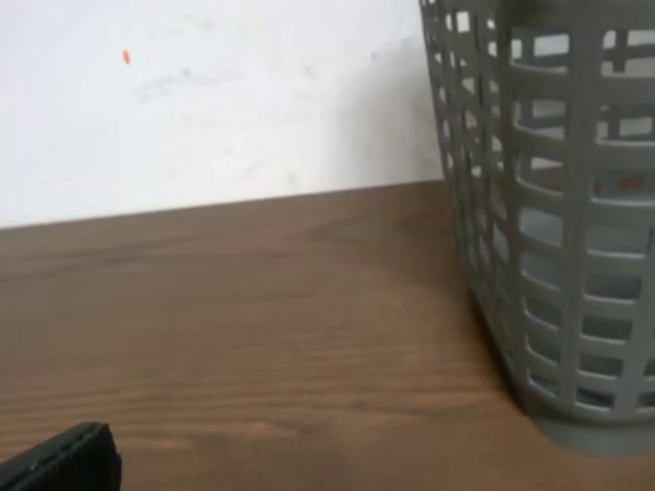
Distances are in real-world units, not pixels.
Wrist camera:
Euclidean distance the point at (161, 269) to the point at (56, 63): 23.8cm
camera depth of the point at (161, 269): 52.0cm
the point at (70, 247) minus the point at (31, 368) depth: 17.0cm
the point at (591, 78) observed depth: 16.6cm
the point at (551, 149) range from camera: 18.9cm
